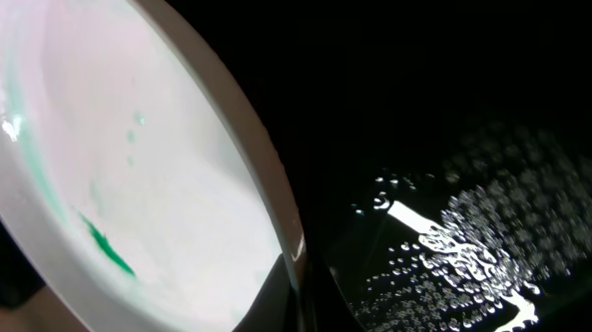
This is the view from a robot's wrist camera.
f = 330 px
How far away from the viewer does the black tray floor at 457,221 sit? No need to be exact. 11 cm.
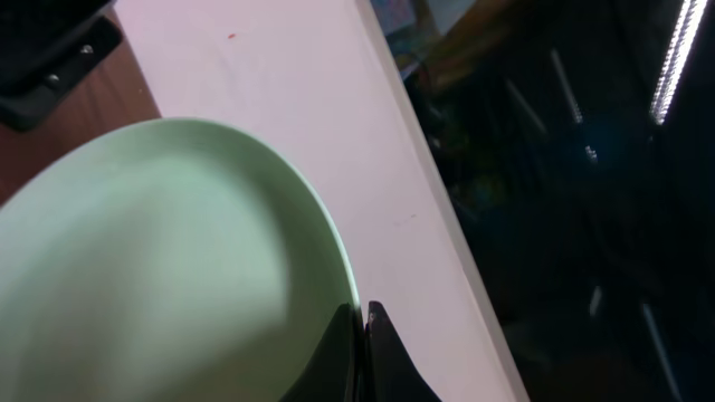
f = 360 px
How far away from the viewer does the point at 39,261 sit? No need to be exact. 13 cm.
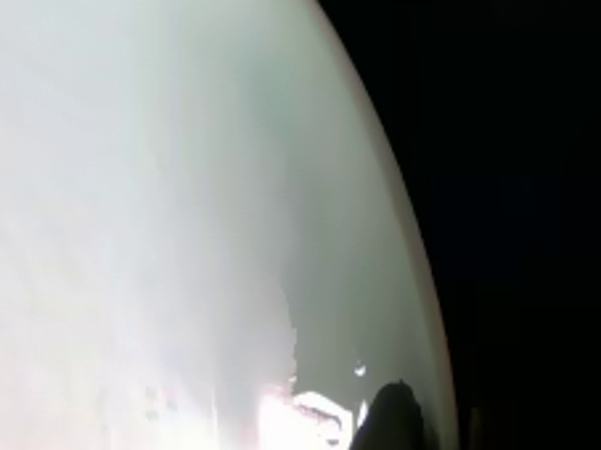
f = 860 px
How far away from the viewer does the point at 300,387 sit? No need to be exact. 11 cm.
